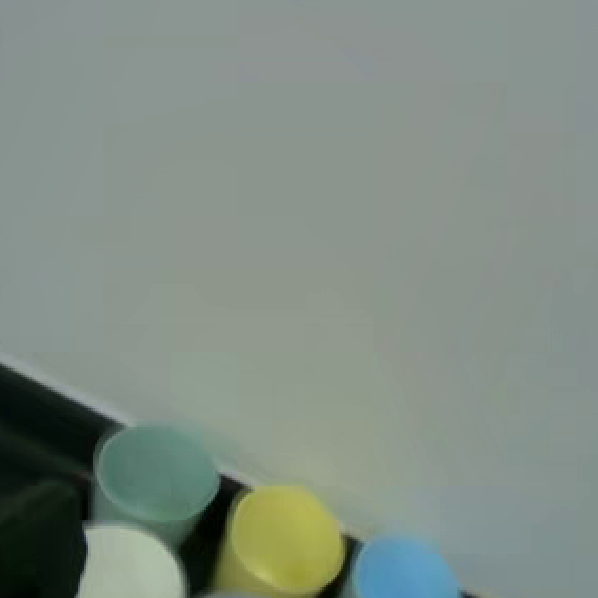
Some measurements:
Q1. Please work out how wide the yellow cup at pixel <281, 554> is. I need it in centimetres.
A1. Probably around 7.5 centimetres.

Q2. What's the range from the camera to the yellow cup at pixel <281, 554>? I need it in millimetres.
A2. I'd say 424 millimetres.

